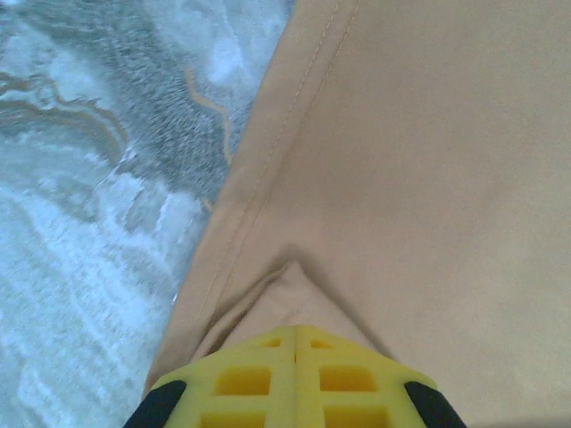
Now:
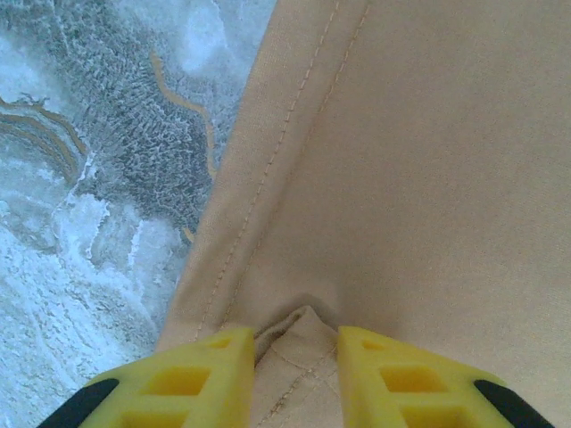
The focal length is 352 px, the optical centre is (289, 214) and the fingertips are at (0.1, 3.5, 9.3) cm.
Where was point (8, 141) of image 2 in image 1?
[63, 131]
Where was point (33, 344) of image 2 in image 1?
[66, 302]
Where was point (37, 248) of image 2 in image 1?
[78, 218]
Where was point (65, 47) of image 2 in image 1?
[118, 61]
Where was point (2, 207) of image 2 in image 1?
[50, 184]
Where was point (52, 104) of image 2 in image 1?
[103, 103]
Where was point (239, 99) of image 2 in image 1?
[250, 102]
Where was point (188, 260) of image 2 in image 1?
[206, 228]
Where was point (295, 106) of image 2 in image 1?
[292, 108]
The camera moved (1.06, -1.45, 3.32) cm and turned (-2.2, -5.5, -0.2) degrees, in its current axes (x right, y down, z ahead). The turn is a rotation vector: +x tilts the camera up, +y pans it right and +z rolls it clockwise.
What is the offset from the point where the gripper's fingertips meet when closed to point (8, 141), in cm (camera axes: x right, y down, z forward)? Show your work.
In image 1: (63, 131)
Lens distortion: small
Without the rotation = (63, 131) rotated by (2.2, 5.5, 0.2) degrees = (107, 121)
Disparity in x = 107 - 8 = 99 px
Pixels from centre = 107 - 289 = -182 px
Depth = (focal length * move right - pixels from centre * move ahead) / disparity = (352 * 1.06 - (-182) * 3.32) / 99 = (373.12 - (-604.24)) / 99 = 977.36 / 99 = 9.9 cm
Right of the camera = (x - centre x) * depth / focal length = (8 - 289) * 9.9 / 352 = -7.9 cm
Down from the camera = (y - centre y) * depth / focal length = (141 - 214) * 9.9 / 352 = -2.1 cm
Offset = (right, down, depth) - fingertips = (-7.9, -2.1, 9.9) - (0.1, 3.5, 9.3) = (-8.0, -5.6, 0.6) cm
If I closed now, would that point be between the fingertips? no
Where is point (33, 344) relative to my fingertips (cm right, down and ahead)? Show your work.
In image 1: (66, 302)
Lens distortion: small
Without the rotation = (66, 302) rotated by (2.2, 5.5, 0.2) degrees = (112, 283)
Disparity in x = 112 - 33 = 79 px
Pixels from centre = 112 - 289 = -177 px
Depth = (focal length * move right - pixels from centre * move ahead) / disparity = (352 * 1.06 - (-177) * 3.32) / 79 = (373.12 - (-587.64)) / 79 = 960.76 / 79 = 12.2 cm
Right of the camera ≈ -9.0 cm
Down from the camera ≈ 4.6 cm
Offset = (right, down, depth) - fingertips = (-9.0, 4.6, 12.2) - (0.1, 3.5, 9.3) = (-9.1, 1.1, 2.9) cm
If I closed now, would that point be between the fingertips? no
